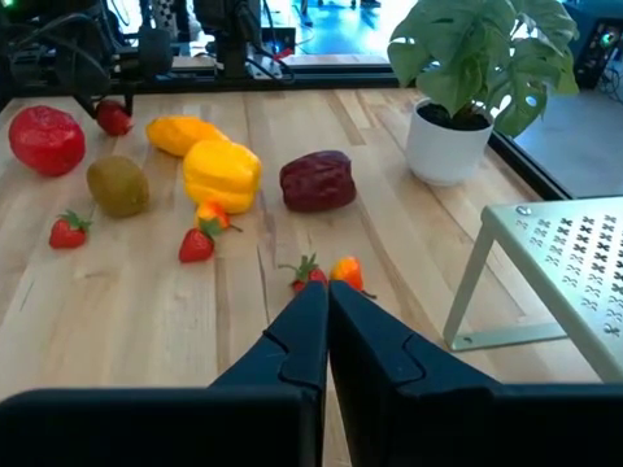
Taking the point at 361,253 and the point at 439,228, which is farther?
the point at 439,228

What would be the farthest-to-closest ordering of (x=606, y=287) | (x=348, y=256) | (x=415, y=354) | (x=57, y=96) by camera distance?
(x=57, y=96) → (x=348, y=256) → (x=606, y=287) → (x=415, y=354)

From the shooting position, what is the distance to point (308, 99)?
2.355ft

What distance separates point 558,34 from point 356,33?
338.9cm

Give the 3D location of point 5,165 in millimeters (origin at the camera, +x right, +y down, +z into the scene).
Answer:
(-384, -85, 512)

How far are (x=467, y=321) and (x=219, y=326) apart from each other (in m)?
0.217

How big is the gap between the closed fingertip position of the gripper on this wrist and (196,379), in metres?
0.245

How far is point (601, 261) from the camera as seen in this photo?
0.246 m

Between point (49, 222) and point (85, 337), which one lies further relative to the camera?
point (49, 222)

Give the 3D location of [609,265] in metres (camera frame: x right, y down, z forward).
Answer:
(0.168, 0.018, 0.244)

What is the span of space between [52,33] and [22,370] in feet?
1.180

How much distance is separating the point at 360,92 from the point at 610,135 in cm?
259.1

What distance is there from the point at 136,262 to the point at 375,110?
462mm

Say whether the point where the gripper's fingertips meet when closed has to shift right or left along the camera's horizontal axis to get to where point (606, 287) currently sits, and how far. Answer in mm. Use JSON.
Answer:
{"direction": "right", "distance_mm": 151}

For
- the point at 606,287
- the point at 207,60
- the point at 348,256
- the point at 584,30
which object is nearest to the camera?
the point at 606,287

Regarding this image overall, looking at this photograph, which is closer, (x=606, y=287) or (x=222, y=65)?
(x=606, y=287)

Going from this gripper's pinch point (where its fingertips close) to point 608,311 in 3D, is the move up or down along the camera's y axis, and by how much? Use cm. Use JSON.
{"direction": "down", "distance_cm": 2.2}

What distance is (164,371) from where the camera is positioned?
1.048 feet

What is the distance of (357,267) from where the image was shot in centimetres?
38.8

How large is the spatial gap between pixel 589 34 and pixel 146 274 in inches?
138.61

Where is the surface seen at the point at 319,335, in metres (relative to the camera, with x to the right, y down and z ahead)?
(0.001, 0.018, 0.076)

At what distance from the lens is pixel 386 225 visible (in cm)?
47.5

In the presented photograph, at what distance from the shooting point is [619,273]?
0.239m

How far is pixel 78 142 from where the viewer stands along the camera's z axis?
493mm

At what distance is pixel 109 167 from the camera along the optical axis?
0.436 meters

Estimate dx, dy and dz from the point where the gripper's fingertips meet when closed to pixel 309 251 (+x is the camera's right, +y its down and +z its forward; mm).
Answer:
(-9, 0, 324)

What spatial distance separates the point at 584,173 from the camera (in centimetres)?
226.6
